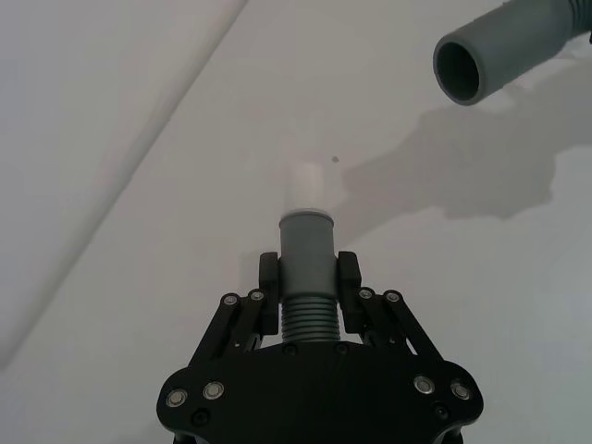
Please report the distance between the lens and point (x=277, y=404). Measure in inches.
Roughly 3 inches from the viewpoint.
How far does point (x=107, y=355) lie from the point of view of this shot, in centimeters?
Approximately 24 centimeters.
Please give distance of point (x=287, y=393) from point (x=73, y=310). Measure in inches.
Approximately 9 inches.
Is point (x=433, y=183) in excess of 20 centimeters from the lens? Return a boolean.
true
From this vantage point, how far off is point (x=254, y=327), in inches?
It's about 5 inches away.
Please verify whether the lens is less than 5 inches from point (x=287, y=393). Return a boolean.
true
